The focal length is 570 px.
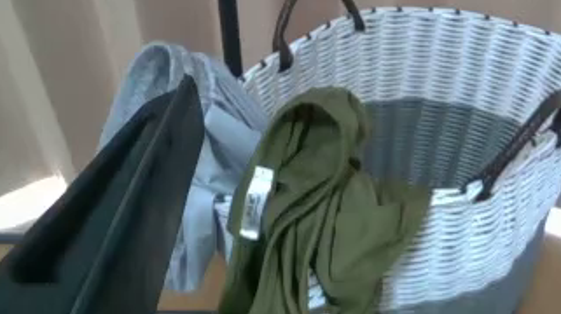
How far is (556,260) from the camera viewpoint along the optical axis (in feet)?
3.227

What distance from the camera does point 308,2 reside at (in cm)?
85.0

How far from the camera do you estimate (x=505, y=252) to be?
0.517m

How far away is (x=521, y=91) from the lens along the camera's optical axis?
0.790m

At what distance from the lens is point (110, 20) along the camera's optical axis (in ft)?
2.963

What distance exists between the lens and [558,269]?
0.969 metres

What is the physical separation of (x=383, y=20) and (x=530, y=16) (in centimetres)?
26.6

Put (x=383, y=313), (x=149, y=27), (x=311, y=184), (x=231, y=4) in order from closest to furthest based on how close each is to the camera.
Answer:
(x=311, y=184) < (x=383, y=313) < (x=231, y=4) < (x=149, y=27)

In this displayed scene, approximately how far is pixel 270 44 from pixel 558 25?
1.504ft

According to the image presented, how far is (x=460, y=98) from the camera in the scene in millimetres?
823

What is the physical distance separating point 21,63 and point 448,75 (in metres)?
0.668

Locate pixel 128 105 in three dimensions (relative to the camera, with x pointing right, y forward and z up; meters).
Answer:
(-0.123, 0.497, 0.043)

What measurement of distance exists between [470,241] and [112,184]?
0.408m

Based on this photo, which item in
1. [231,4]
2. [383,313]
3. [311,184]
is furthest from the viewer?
[231,4]

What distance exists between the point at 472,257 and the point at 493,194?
7.6cm

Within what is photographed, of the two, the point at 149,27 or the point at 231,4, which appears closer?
the point at 231,4

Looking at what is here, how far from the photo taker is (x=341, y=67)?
2.413ft

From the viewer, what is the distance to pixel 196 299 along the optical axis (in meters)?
0.965

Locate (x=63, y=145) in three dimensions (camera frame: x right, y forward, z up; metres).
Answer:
(-0.372, 1.064, 0.021)

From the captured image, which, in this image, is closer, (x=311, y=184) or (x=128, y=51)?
(x=311, y=184)

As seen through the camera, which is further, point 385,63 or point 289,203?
point 385,63

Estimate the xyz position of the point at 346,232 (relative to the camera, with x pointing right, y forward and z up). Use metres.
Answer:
(0.048, 0.395, -0.053)

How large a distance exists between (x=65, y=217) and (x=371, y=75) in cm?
68.5
